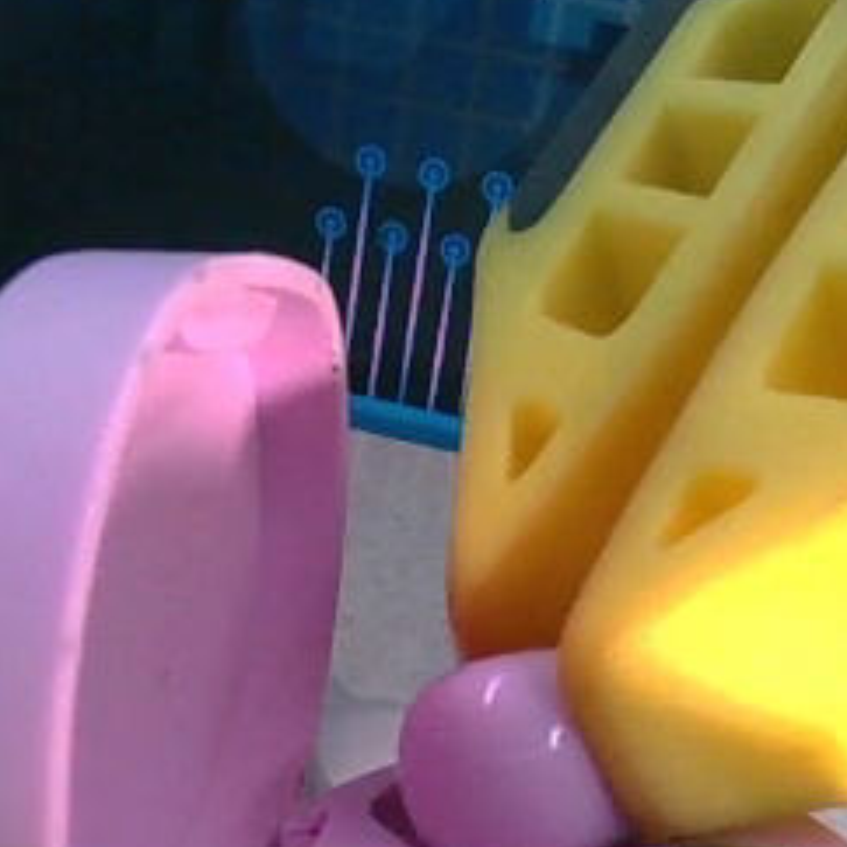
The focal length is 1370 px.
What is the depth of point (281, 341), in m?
0.088
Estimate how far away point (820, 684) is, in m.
0.081
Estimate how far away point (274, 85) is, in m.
0.753
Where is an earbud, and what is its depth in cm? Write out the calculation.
Position in the image: (495, 771)
Edges: (407, 812), (582, 739)
Size in pixels = √((582 - 407)² + (812 - 739)²) = 190 px
Physical size ≈ 1.2 cm
Distance = focal length × physical size / size in pixels = 1370 × 1.2 / 190 = 8.7 cm
